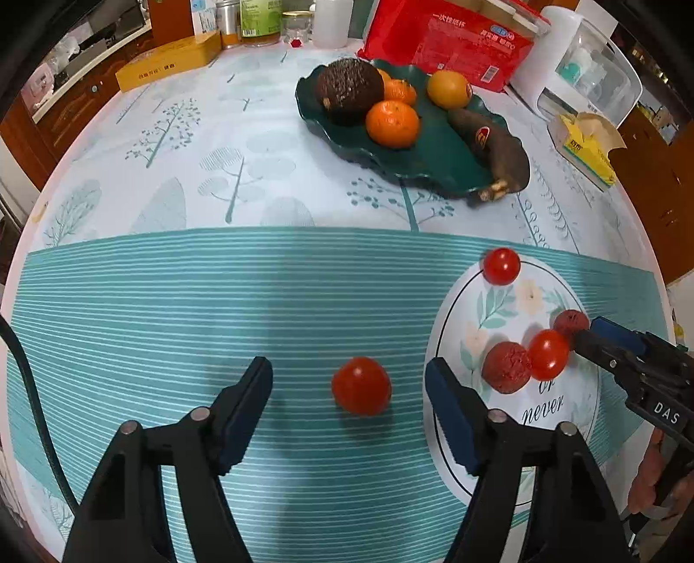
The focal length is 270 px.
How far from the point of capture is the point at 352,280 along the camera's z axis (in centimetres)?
15.9

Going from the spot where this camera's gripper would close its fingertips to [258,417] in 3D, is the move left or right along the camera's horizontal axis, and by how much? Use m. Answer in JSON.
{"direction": "left", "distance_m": 0.033}

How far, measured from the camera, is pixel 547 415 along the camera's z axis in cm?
14.2

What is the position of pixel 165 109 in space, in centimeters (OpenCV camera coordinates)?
(-21.8, -22.4, 20.9)

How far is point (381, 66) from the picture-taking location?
0.801ft

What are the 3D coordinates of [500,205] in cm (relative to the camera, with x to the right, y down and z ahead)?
(14.3, -8.2, 20.6)

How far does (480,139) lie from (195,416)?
0.915ft

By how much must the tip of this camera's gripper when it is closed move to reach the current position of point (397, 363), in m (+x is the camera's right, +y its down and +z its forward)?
(0.030, 0.004, 0.015)

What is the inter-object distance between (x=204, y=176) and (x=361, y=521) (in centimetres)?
26.1

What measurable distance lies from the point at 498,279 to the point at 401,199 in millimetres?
90

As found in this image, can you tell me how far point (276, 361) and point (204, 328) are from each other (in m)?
0.047

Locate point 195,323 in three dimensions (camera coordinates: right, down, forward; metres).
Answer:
(-0.087, 0.017, 0.137)

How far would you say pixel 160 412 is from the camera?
0.116 meters

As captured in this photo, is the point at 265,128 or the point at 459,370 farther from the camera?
the point at 265,128

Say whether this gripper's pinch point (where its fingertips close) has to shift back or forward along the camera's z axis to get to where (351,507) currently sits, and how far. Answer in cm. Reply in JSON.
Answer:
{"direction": "back", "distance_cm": 1.8}

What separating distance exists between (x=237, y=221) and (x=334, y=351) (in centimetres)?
10.6

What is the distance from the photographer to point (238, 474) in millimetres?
112

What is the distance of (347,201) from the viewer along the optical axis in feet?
0.592

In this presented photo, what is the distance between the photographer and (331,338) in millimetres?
145

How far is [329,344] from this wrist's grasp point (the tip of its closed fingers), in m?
0.018

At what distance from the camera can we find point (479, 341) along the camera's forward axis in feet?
0.512

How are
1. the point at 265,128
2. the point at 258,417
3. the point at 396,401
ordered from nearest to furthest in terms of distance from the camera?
the point at 258,417
the point at 396,401
the point at 265,128

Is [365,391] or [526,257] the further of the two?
[526,257]

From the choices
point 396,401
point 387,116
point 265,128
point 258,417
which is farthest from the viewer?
point 265,128

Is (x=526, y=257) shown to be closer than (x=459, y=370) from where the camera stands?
No

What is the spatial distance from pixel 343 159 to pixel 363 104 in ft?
0.171

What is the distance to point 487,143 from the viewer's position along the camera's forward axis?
0.183 m
